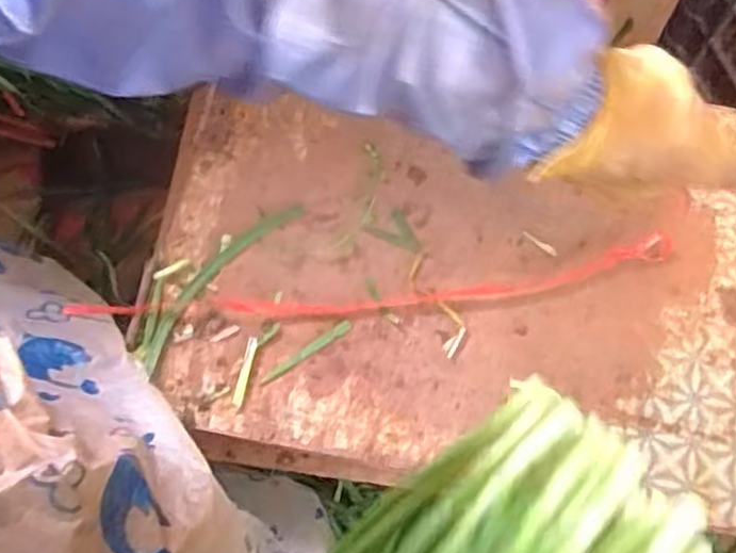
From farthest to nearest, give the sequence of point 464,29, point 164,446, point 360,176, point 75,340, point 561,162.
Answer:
point 360,176
point 75,340
point 164,446
point 561,162
point 464,29

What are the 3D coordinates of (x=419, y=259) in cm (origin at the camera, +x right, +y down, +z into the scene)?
(3.8, -1.2, 54.7)

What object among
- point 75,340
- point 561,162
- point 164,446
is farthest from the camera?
point 75,340

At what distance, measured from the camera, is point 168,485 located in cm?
39.3

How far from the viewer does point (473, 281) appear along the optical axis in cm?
53.6

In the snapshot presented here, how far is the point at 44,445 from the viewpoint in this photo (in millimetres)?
329

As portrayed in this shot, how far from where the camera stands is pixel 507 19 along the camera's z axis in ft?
1.042

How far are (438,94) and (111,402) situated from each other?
28.4 cm

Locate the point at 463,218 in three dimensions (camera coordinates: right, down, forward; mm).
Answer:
(72, -43, 556)

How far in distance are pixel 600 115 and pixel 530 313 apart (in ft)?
0.687

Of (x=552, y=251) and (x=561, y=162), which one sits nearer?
(x=561, y=162)

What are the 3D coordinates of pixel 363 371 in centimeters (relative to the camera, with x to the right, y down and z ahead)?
(-0.3, 6.6, 51.7)

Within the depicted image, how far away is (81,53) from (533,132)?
19.8 cm

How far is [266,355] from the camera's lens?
0.520 meters

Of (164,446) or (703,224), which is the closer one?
(164,446)

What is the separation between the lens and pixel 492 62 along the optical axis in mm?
333

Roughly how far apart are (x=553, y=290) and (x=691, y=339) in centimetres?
10.0

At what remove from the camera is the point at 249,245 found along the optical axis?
54.6 cm

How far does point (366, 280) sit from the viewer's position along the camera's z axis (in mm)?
542

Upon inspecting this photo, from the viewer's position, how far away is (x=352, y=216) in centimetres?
55.5

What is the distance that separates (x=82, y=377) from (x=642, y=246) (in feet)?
1.289

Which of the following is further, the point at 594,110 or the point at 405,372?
the point at 405,372

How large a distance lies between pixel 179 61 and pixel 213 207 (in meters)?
0.246
